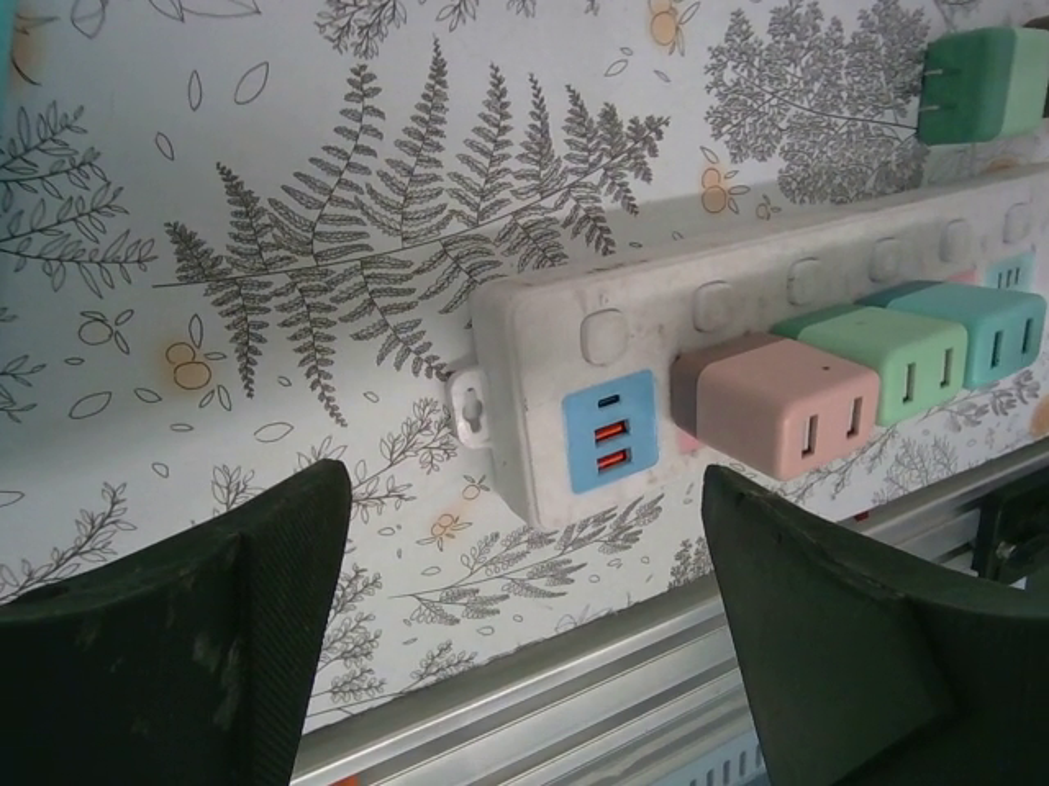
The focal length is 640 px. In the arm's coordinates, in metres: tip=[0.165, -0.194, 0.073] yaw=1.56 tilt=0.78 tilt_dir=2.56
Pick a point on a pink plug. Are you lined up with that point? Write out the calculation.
Pink plug: at (771, 410)
Going straight down, the gripper lands at: (429, 412)
Offset right in the picture: about 0.070 m
Offset up in the picture: about 0.009 m
Picture right, in the arm's axes = (cos(yaw), sin(yaw)) = (cos(1.56), sin(1.56)) = (0.011, 1.000)
Picture up, in the arm's axes = (-sin(yaw), cos(yaw)) = (-1.000, 0.011)
Move = offset right * picture right + offset up * picture up = 0.070 * (0.011, 1.000) + 0.009 * (-1.000, 0.011) = (-0.008, 0.070) m
Goal = tip + move = (0.165, -0.194) + (-0.008, 0.070) = (0.157, -0.124) m
Distance to move = sqrt((-0.008)^2 + 0.070^2) = 0.070 m
Lined up (within 0.02 m)? 0.070 >= 0.02, so no
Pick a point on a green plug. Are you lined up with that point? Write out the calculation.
Green plug: at (885, 364)
Going straight down, the gripper lands at: (429, 412)
Offset right in the picture: about 0.111 m
Offset up in the picture: about 0.018 m
Picture right, in the arm's axes = (cos(yaw), sin(yaw)) = (cos(1.56), sin(1.56)) = (0.011, 1.000)
Picture up, in the arm's axes = (-sin(yaw), cos(yaw)) = (-1.000, 0.011)
Move = offset right * picture right + offset up * picture up = 0.111 * (0.011, 1.000) + 0.018 * (-1.000, 0.011) = (-0.017, 0.111) m
Goal = tip + move = (0.165, -0.194) + (-0.017, 0.111) = (0.148, -0.083) m
Distance to move = sqrt((-0.017)^2 + 0.111^2) = 0.112 m
Lined up (within 0.02 m)? 0.112 >= 0.02, so no
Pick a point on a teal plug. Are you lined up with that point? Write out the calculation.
Teal plug: at (992, 338)
Going straight down, the gripper lands at: (429, 412)
Offset right in the picture: about 0.160 m
Offset up in the picture: about 0.023 m
Picture right, in the arm's axes = (cos(yaw), sin(yaw)) = (cos(1.56), sin(1.56)) = (0.011, 1.000)
Picture up, in the arm's axes = (-sin(yaw), cos(yaw)) = (-1.000, 0.011)
Move = offset right * picture right + offset up * picture up = 0.160 * (0.011, 1.000) + 0.023 * (-1.000, 0.011) = (-0.021, 0.160) m
Goal = tip + move = (0.165, -0.194) + (-0.021, 0.160) = (0.144, -0.034) m
Distance to move = sqrt((-0.021)^2 + 0.160^2) = 0.161 m
Lined up (within 0.02 m)? 0.161 >= 0.02, so no
